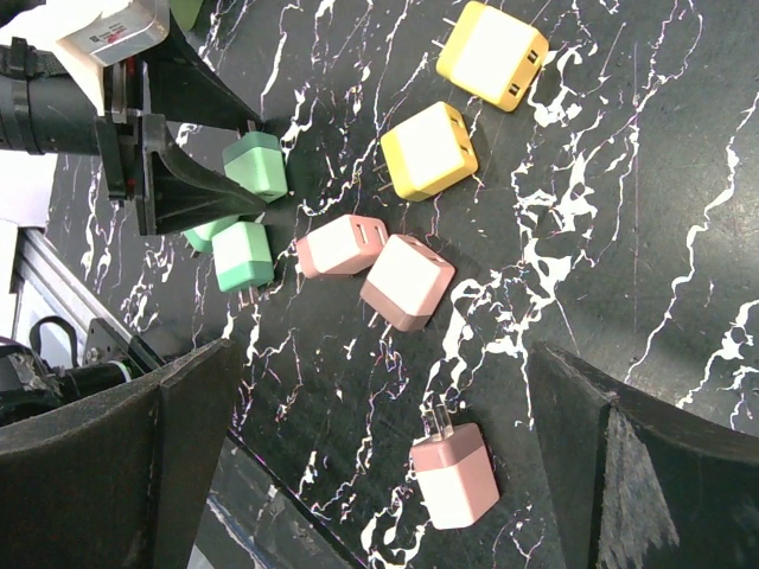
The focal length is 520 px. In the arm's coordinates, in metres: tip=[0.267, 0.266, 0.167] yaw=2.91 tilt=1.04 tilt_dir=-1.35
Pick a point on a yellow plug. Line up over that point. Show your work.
Yellow plug: at (496, 50)
Where the gripper would land: (559, 325)
Offset right in the image ≈ -0.020 m
Offset up in the image ≈ 0.140 m
Image right, in the arm's axes = (cos(yaw), sin(yaw)) = (cos(2.91), sin(2.91)) = (-0.973, 0.230)
Image up, in the arm's axes = (-sin(yaw), cos(yaw)) = (-0.230, -0.973)
Move = offset right × image right + offset up × image up = -0.020 × (-0.973, 0.230) + 0.140 × (-0.230, -0.973) = (-0.013, -0.141) m
Target = tip + move = (0.267, 0.266) + (-0.013, -0.141) = (0.254, 0.125) m
Distance to move = √((-0.013)² + (-0.141)²) = 0.142 m
Lined up to begin with (within 0.02 m)? 0.142 ≥ 0.02, so no
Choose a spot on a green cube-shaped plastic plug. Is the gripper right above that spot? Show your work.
Green cube-shaped plastic plug: at (244, 263)
Where the gripper would land: (559, 325)
Offset right in the image ≈ -0.225 m
Offset up in the image ≈ 0.040 m
Image right, in the arm's axes = (cos(yaw), sin(yaw)) = (cos(2.91), sin(2.91)) = (-0.973, 0.230)
Image up, in the arm's axes = (-sin(yaw), cos(yaw)) = (-0.230, -0.973)
Move = offset right × image right + offset up × image up = -0.225 × (-0.973, 0.230) + 0.040 × (-0.230, -0.973) = (0.210, -0.091) m
Target = tip + move = (0.267, 0.266) + (0.210, -0.091) = (0.477, 0.175) m
Distance to move = √(0.210² + (-0.091)²) = 0.229 m
Lined up (within 0.02 m)? 0.229 ≥ 0.02, so no
